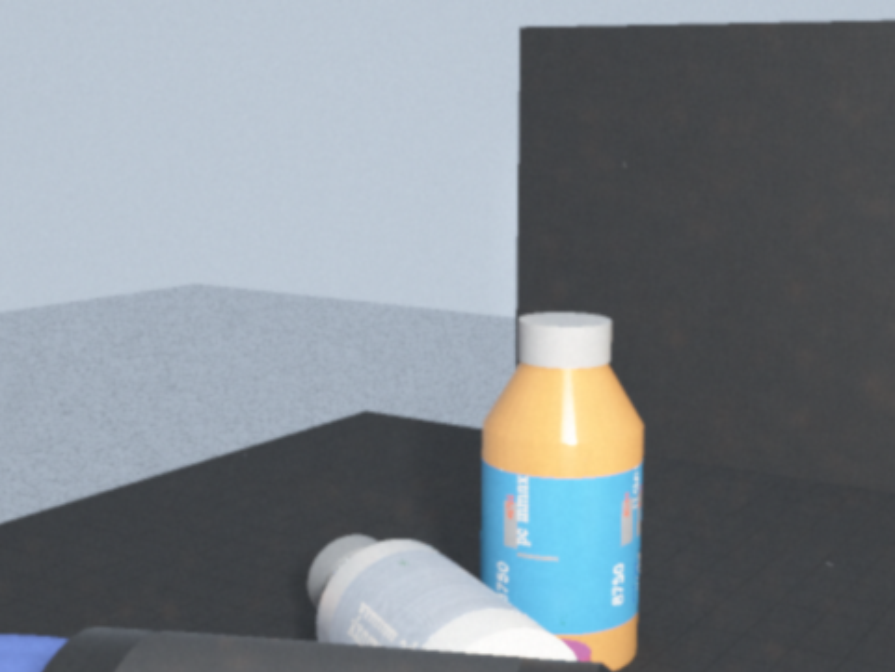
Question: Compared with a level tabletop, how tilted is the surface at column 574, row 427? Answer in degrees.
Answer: 59°

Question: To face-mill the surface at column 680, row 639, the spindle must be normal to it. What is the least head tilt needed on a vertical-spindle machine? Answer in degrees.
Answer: 0°

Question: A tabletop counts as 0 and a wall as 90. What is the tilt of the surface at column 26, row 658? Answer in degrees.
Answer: 28°

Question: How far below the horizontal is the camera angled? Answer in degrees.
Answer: 10°

